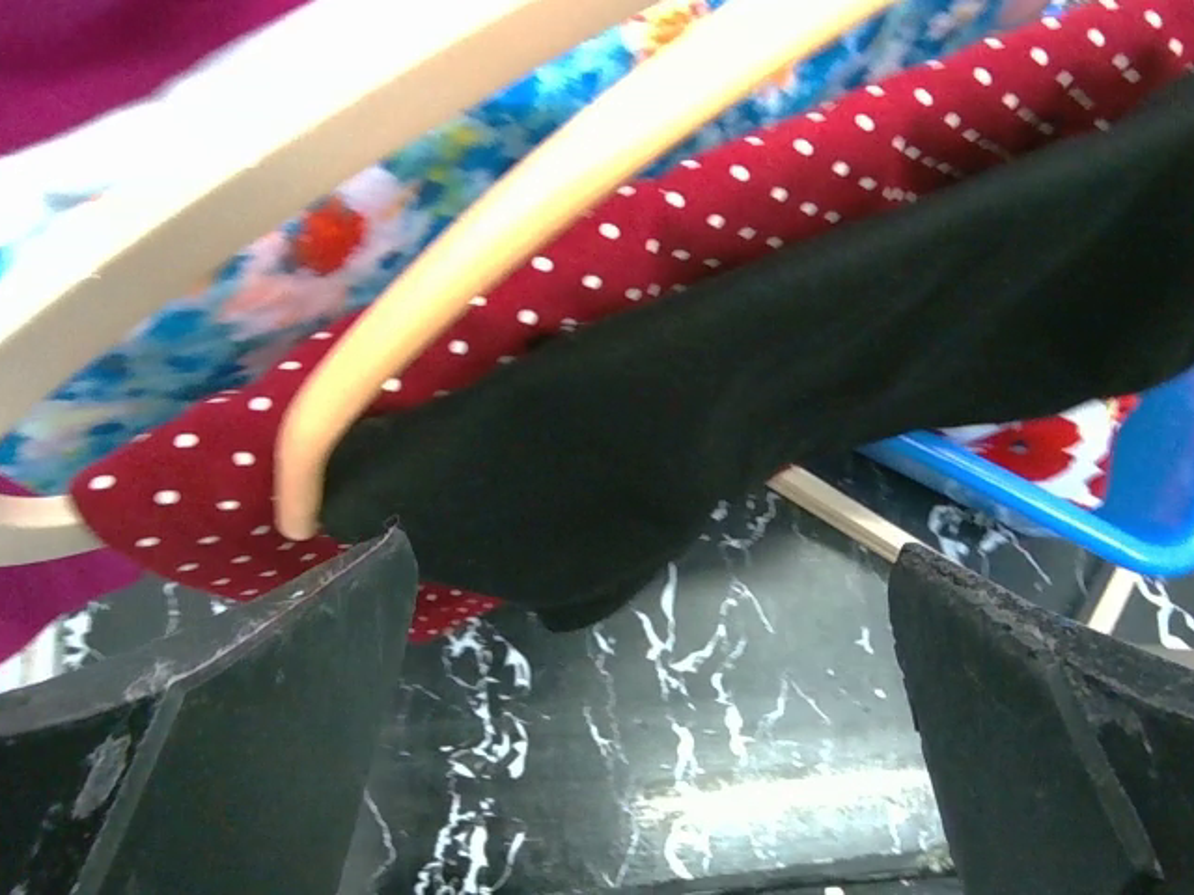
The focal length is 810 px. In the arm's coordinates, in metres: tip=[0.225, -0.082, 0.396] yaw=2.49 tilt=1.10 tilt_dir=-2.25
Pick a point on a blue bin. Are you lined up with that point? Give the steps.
Blue bin: at (1187, 446)
Where the gripper would land, going straight down: (621, 614)
Offset right in the image ≈ 0.327 m
Offset up in the image ≈ 0.094 m
Image right, in the arm's axes = (cos(yaw), sin(yaw)) = (cos(2.49), sin(2.49)) = (-0.795, 0.606)
Image up, in the arm's axes = (-sin(yaw), cos(yaw)) = (-0.606, -0.795)
Move = offset right × image right + offset up × image up = 0.327 × (-0.795, 0.606) + 0.094 × (-0.606, -0.795) = (-0.317, 0.123) m
Target = tip + move = (0.225, -0.082) + (-0.317, 0.123) = (-0.092, 0.041) m
Length of the move = √((-0.317)² + 0.123²) = 0.340 m
Lined up (within 0.02 m)? 0.340 ≥ 0.02, so no
